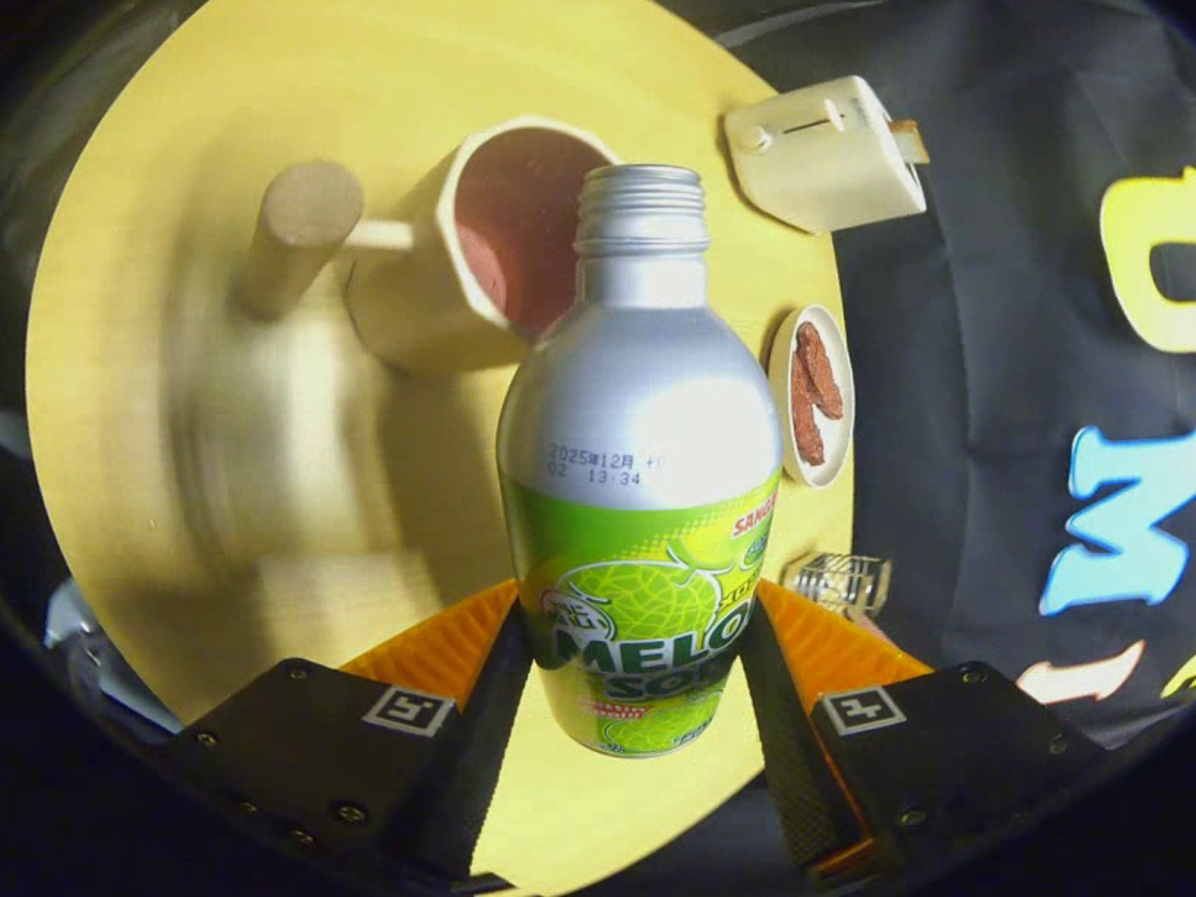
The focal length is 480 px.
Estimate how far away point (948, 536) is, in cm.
59.2
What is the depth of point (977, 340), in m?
0.565
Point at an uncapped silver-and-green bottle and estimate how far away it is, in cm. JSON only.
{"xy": [638, 468], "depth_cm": 8.0}
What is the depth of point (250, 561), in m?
0.152
